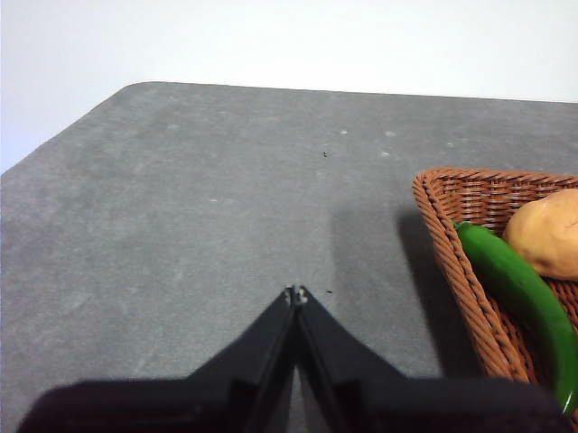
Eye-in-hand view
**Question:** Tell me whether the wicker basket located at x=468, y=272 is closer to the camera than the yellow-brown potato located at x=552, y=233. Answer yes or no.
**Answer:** yes

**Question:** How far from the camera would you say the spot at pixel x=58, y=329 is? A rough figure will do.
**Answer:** ~261 millimeters

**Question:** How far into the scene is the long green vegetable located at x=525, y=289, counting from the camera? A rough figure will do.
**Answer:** ~257 millimeters

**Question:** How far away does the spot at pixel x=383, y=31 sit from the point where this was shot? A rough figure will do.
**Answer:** ~679 millimeters

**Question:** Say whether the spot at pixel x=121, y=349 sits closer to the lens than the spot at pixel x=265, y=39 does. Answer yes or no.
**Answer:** yes

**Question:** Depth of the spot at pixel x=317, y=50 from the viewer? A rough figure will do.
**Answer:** ~696 millimeters

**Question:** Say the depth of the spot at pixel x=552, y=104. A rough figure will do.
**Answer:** ~729 millimeters

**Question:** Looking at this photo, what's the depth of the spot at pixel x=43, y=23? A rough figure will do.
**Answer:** ~672 millimeters

